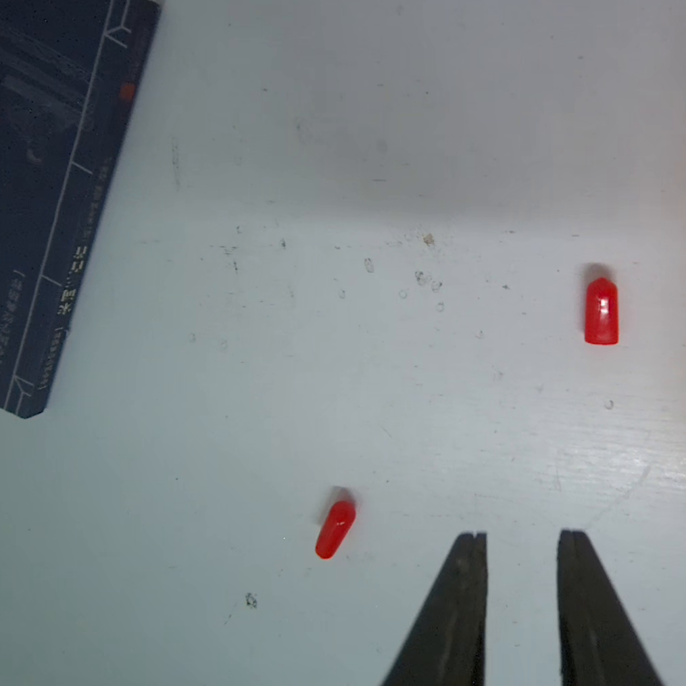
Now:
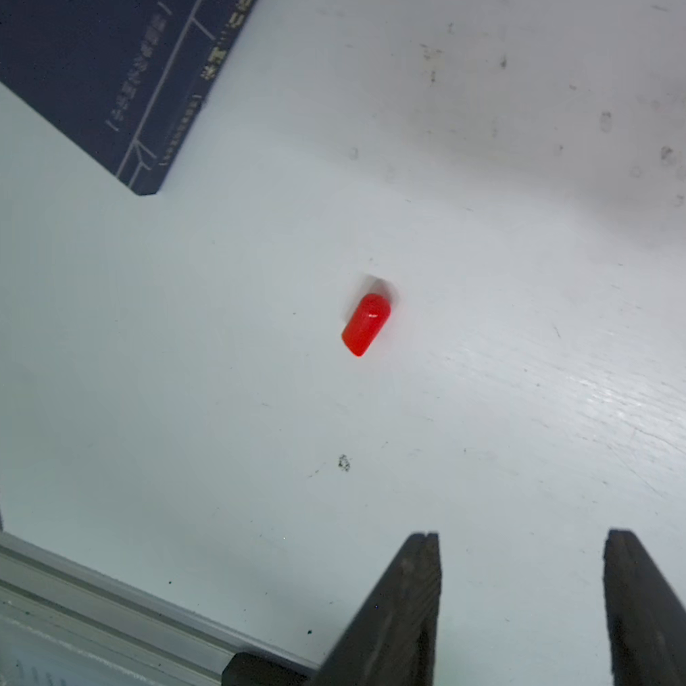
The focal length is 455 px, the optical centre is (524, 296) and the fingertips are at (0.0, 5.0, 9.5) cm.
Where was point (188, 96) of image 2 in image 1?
[52, 329]
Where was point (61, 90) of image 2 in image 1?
out of view
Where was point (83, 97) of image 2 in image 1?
out of view
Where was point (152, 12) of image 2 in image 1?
[10, 278]
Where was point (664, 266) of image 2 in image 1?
[448, 358]
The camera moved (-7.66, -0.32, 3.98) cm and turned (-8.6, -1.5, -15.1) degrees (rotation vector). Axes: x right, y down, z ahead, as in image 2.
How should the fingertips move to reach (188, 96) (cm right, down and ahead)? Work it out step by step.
In image 1: (52, 329)
Lens distortion: small
Without the rotation = (52, 329) rotated by (8.6, 1.5, 15.1) degrees = (83, 139)
Shift in x = 83 - 188 = -105 px
Pixels from centre = 83 - 524 = -441 px
Depth = (focal length * move right - pixels from centre * move ahead) / shift = (455 * (-7.66) - (-441) * 3.98) / (-105) = (-3485.3 - (-1755.18)) / (-105) = -1730.12 / (-105) = 16.5 cm
Right of the camera: about -12.2 cm
Down from the camera: about -6.8 cm
From the fingertips = (right, down, depth) - fingertips = (-12.2, -6.8, 16.5) - (0.0, 5.0, 9.5) = (-12.2, -11.8, 7.0) cm
Is that point where the fingertips would close? no
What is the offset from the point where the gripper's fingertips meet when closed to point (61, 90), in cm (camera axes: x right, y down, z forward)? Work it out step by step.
In image 1: out of view, so can't triangulate
Depth by eye: about 16.2 cm
Right of the camera: about -16.5 cm
Down from the camera: about -6.9 cm
From the fingertips = (right, down, depth) - fingertips = (-16.5, -6.9, 16.2) - (0.0, 5.0, 9.5) = (-16.5, -11.9, 6.7) cm
Is that point where the fingertips would close? no
